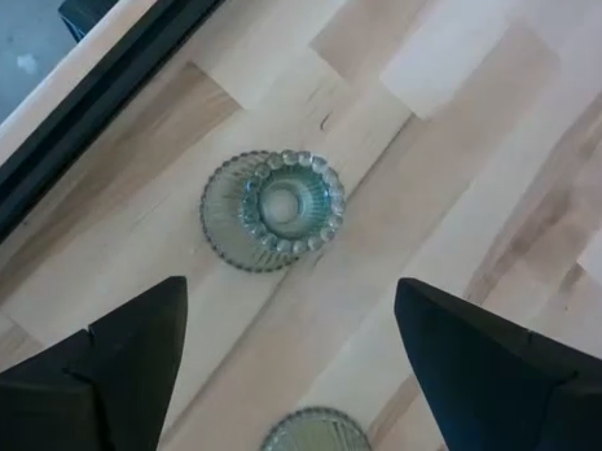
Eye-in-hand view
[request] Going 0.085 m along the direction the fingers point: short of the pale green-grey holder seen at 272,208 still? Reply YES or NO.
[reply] NO
